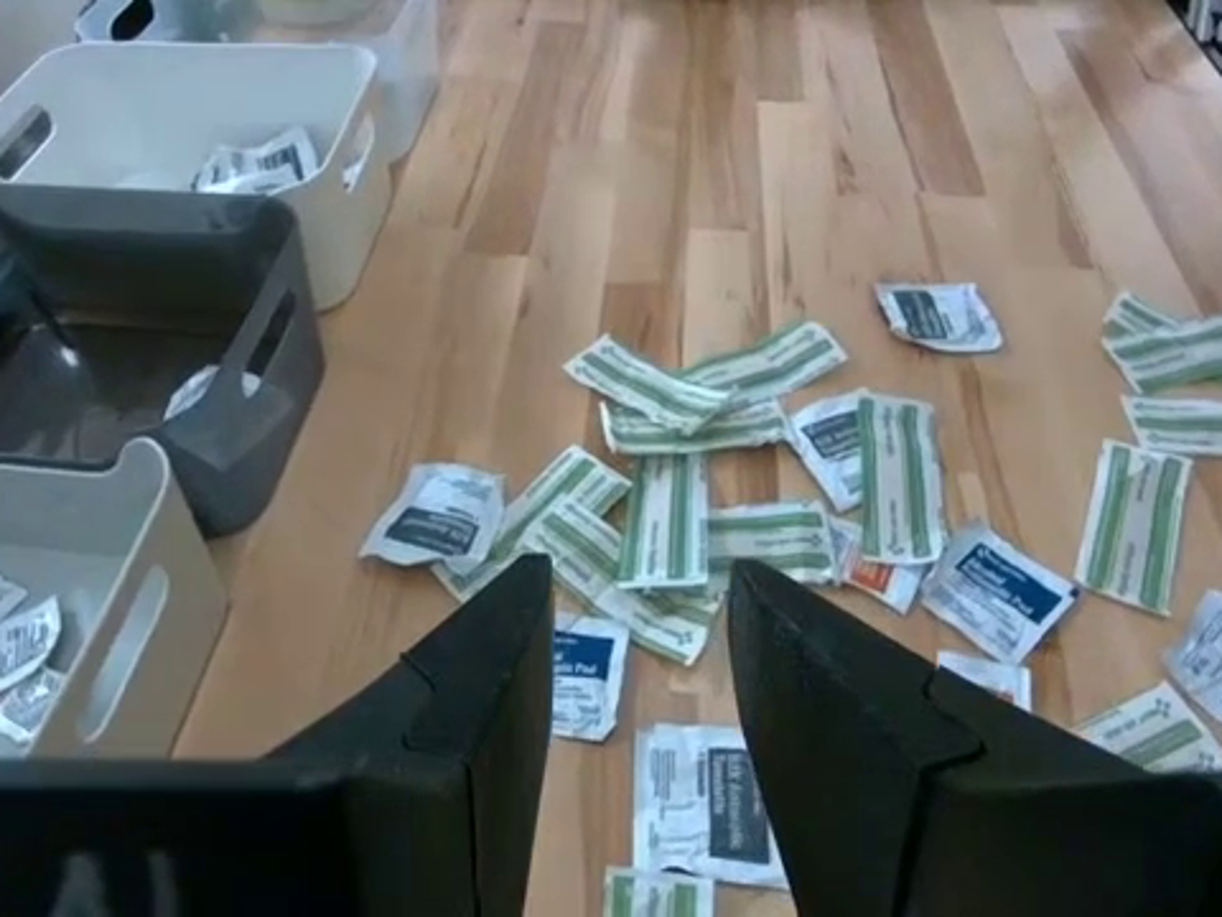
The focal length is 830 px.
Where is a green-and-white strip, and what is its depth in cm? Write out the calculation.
Pixel: (1141, 482)
Endpoints: (1088, 518), (1180, 537)
Span in pixels = √((1180 − 1088)² + (537 − 518)²) = 94 px
Real span ≈ 3.6 cm
Depth = focal length × real span / span in pixels = 830 × 3.6 / 94 = 31.8 cm
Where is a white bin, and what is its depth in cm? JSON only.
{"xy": [110, 118], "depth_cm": 48.7}
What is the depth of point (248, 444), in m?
0.34
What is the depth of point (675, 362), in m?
0.41
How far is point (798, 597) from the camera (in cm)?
9.3
